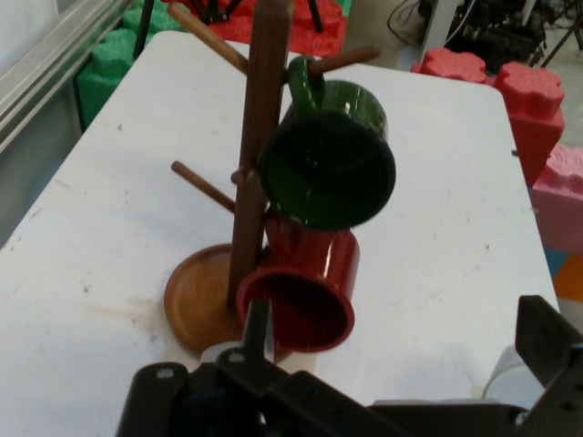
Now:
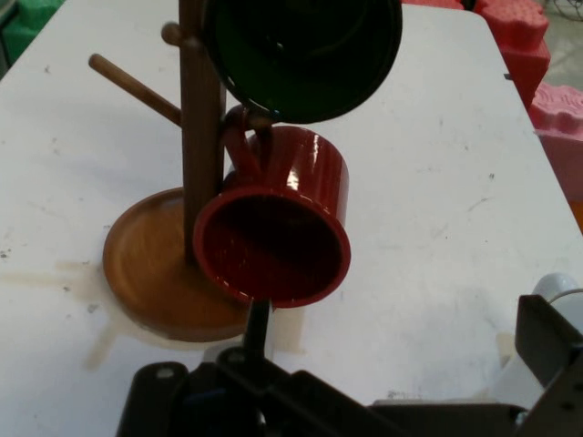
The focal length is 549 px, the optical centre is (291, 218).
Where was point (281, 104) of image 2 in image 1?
[310, 215]
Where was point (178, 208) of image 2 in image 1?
[222, 261]
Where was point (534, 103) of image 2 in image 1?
[548, 164]
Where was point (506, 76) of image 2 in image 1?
[514, 152]
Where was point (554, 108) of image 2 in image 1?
[567, 170]
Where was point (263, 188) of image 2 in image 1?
[292, 266]
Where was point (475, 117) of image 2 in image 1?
[480, 191]
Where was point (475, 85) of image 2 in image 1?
[484, 159]
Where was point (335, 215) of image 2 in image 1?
[344, 290]
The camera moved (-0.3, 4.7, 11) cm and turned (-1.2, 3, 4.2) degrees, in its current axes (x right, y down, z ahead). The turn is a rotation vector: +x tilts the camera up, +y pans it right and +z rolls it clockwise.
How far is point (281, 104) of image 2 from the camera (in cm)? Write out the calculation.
In image 1: (310, 215)
Lens distortion: small
Without the rotation = (310, 215) rotated by (1.2, -3, -4.2) degrees = (281, 203)
Shift in y = 203 − 104 = 99 px
Pixels from centre = 203 − 218 = -15 px
Depth = (focal length × move down − pixels from centre × move ahead) ÷ shift = (549 × 4.7 − (-15) × 11) ÷ 99 = (2580.3 − (-165)) ÷ 99 = 2745.3 ÷ 99 = 27.7 cm
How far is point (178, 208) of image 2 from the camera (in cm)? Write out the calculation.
In image 1: (222, 261)
Lens distortion: small
Without the rotation = (222, 261) rotated by (1.2, -3, -4.2) degrees = (196, 256)
Shift in y = 256 − 208 = 48 px
Pixels from centre = 256 − 218 = 38 px
Depth = (focal length × move down − pixels from centre × move ahead) ÷ shift = (549 × 4.7 − 38 × 11) ÷ 48 = (2580.3 − 418) ÷ 48 = 2162.3 ÷ 48 = 45.0 cm
